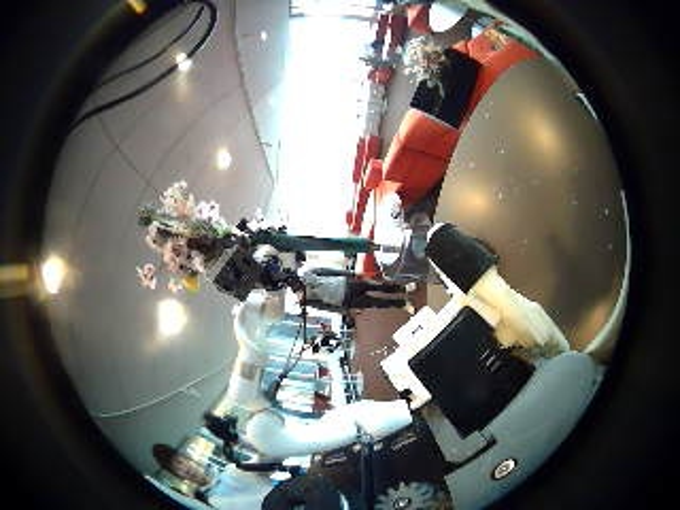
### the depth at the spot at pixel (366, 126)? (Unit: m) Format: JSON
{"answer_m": 4.20}

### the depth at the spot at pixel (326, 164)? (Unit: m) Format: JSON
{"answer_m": 4.86}

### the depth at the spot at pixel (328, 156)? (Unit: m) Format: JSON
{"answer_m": 4.70}

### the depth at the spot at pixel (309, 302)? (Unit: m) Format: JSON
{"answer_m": 1.79}

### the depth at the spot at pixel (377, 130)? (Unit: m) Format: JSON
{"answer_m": 4.30}

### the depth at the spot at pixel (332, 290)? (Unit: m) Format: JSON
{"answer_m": 1.74}

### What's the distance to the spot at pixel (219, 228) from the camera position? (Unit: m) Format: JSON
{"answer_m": 0.28}

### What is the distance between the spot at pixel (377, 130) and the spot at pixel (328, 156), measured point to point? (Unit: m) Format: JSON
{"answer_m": 1.81}

